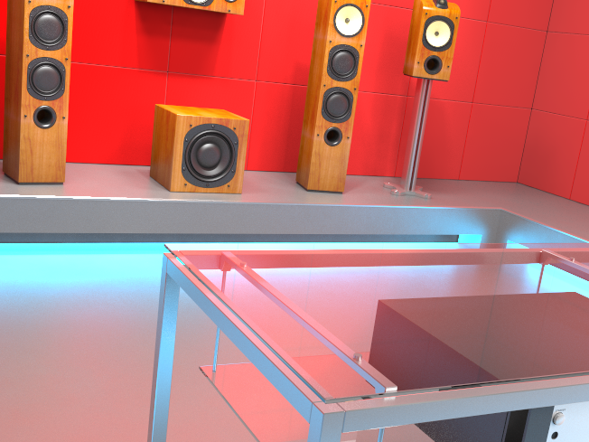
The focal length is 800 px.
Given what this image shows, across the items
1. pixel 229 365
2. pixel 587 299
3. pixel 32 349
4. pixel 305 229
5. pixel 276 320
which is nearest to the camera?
pixel 276 320

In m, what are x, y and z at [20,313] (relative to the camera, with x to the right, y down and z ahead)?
(-0.93, 0.31, 2.73)

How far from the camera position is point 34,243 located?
11.6ft

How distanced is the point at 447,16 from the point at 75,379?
2824 millimetres

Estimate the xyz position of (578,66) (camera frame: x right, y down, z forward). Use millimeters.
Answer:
(1762, -957, 4970)

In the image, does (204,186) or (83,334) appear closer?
(83,334)

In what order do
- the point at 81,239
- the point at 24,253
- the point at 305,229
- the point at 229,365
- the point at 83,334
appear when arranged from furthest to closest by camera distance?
the point at 305,229 > the point at 81,239 > the point at 24,253 > the point at 83,334 > the point at 229,365

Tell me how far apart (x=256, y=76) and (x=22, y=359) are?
96.4 inches

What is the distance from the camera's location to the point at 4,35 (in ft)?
12.6

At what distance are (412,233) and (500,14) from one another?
5.68ft

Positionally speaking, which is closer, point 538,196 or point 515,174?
point 538,196

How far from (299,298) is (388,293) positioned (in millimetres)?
149

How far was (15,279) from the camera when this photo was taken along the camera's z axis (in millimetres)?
3053

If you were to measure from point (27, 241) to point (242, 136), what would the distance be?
3.56 feet

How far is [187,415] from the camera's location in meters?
2.17

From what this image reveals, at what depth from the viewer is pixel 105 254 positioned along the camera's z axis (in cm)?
351

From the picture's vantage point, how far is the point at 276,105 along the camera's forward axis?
4531 mm

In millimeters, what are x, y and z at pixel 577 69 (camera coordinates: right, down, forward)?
(1759, -942, 4978)

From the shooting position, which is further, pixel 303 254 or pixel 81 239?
pixel 81 239

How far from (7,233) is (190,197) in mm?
802

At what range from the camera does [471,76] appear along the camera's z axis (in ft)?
16.6

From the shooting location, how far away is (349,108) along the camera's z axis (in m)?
4.12

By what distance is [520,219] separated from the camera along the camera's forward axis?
14.0 ft
